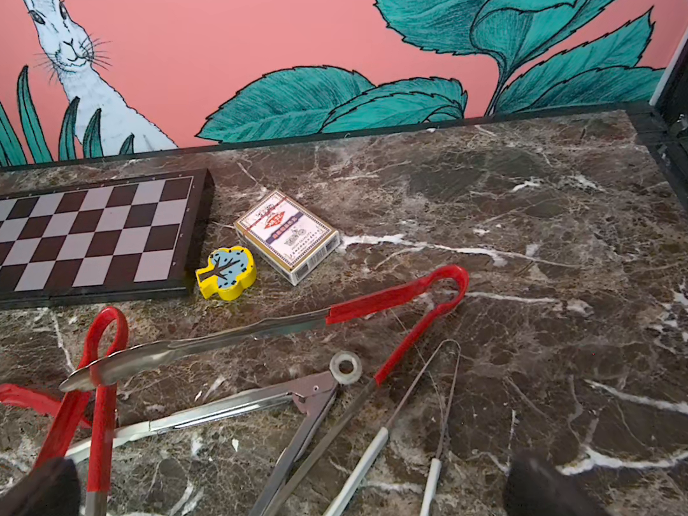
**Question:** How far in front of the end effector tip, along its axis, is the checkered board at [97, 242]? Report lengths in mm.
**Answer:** The checkered board at [97, 242] is 322 millimetres ahead.

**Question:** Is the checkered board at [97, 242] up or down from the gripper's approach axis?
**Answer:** Go down.

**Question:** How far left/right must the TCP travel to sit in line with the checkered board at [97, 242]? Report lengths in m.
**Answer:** Best guess: 0.194 metres left.

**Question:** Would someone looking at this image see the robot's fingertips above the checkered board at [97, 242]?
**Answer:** No.

